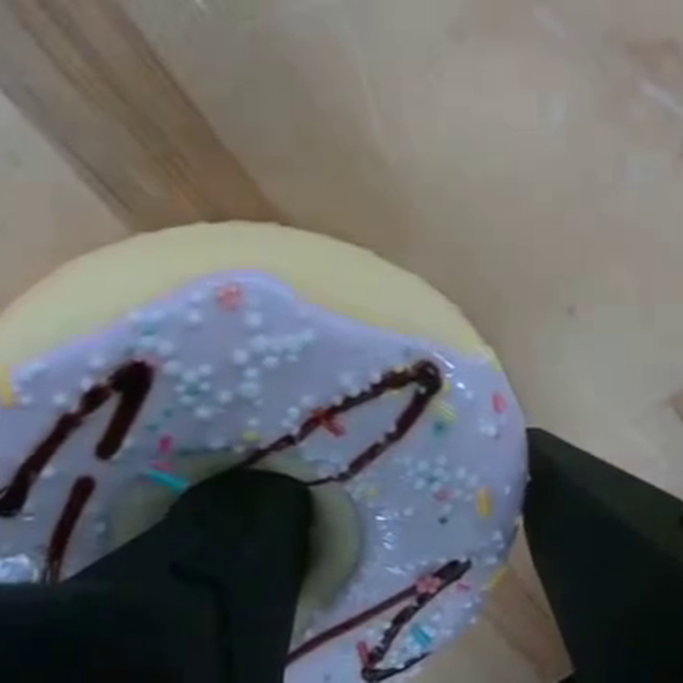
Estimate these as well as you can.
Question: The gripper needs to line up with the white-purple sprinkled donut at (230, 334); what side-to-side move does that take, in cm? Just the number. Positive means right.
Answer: -2.5

